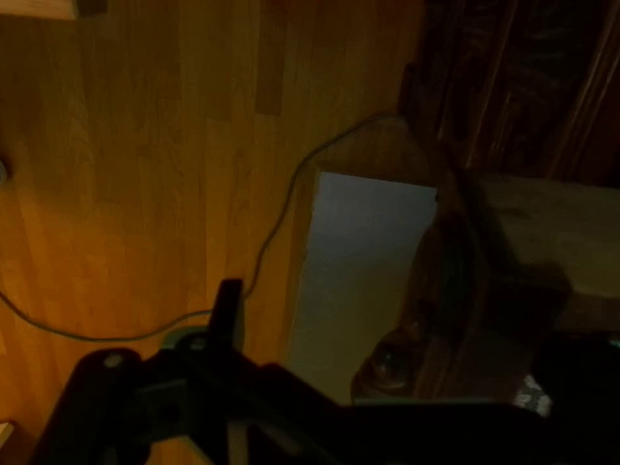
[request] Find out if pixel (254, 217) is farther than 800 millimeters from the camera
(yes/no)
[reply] Yes.
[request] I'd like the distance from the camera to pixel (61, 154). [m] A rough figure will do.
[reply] 1.14 meters, roughly.
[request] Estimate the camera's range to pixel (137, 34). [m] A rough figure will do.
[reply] Depth: 0.98 meters.
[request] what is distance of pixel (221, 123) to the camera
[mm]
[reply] Close to 1065 millimeters.
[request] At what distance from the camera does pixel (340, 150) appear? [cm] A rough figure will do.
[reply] 108 centimeters, roughly.
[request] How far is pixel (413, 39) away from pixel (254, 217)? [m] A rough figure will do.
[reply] Roughly 0.54 meters in a straight line.
